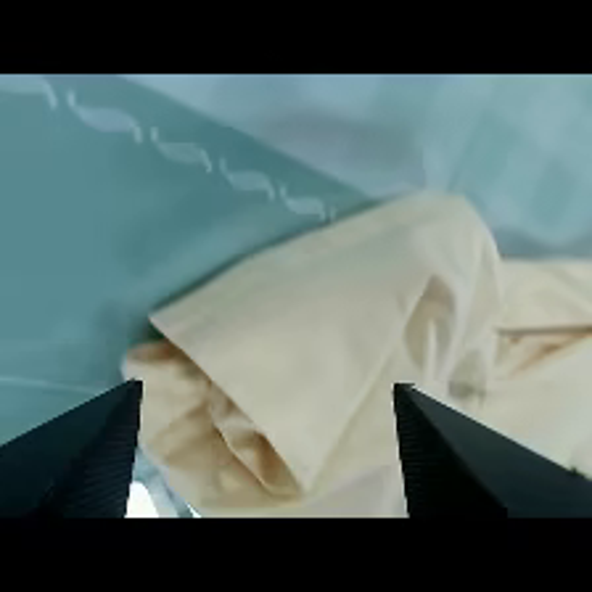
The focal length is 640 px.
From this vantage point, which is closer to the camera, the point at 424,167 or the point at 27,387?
the point at 27,387

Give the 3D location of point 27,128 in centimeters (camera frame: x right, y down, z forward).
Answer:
(-9.2, -6.6, 23.6)

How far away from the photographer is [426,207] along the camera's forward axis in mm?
340

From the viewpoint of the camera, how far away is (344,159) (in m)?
0.320

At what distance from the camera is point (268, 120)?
29.2 centimetres

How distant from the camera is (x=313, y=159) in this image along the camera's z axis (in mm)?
310

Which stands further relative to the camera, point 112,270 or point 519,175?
point 519,175

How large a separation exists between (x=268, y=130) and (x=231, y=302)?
0.267 feet

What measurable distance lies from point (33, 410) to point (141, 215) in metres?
0.093

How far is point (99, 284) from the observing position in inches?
10.46

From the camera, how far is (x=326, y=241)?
0.315 meters

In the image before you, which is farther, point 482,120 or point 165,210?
point 482,120

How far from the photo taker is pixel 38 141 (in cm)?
23.9

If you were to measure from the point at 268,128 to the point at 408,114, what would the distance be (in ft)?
0.286

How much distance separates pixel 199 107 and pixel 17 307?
11.3 cm

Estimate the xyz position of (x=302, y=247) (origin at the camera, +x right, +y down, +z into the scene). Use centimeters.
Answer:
(1.3, -2.9, 31.1)

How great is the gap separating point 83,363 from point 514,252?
283mm

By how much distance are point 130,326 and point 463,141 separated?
21.6 centimetres

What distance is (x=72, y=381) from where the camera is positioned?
270mm

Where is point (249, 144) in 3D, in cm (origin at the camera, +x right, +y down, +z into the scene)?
(-1.2, -7.4, 28.7)

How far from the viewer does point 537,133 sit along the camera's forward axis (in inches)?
15.39
